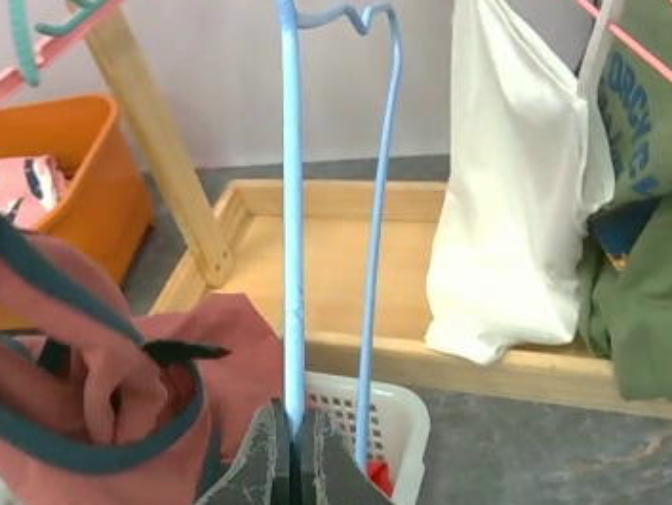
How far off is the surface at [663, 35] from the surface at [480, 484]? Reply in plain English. My estimate is 36.7 cm.
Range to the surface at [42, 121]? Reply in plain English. 96.3 cm.
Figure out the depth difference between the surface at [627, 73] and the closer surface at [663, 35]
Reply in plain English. Roughly 7.6 cm farther from the camera.
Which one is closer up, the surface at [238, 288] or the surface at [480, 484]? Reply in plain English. the surface at [480, 484]
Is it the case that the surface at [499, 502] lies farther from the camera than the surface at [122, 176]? No
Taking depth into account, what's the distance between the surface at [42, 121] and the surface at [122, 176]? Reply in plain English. Best guess: 16.4 cm.
